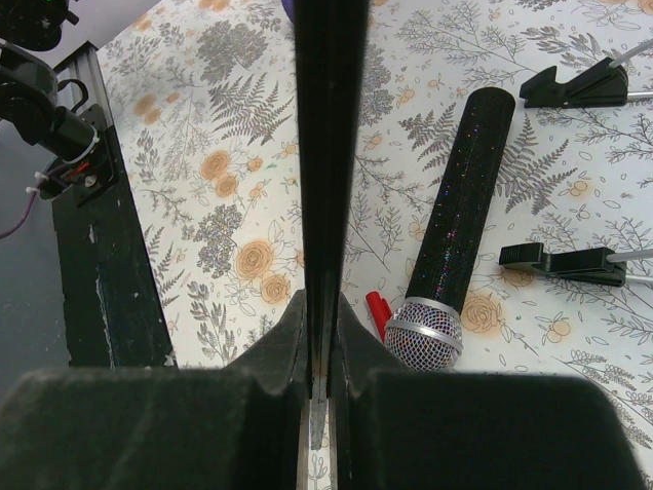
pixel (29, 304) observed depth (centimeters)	49.0
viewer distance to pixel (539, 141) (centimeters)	32.3
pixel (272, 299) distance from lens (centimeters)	35.6
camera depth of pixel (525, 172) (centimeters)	31.7
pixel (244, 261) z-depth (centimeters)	38.7
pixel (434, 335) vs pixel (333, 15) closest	pixel (333, 15)
